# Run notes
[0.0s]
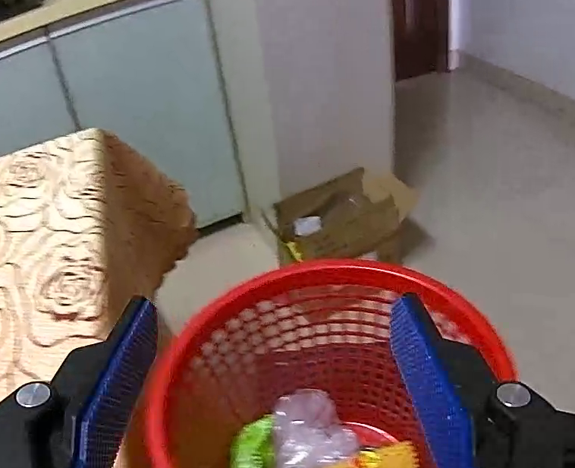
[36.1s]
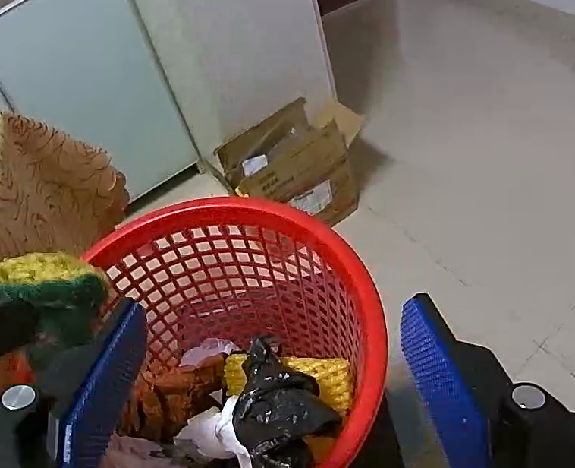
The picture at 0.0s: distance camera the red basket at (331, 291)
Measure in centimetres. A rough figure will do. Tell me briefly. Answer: About 33 cm from the camera.
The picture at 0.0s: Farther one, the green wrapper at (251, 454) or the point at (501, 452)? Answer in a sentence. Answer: I think the green wrapper at (251, 454).
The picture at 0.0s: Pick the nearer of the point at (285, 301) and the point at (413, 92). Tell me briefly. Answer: Looks like the point at (285, 301).
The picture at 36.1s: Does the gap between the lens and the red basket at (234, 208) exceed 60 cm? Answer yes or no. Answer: No.
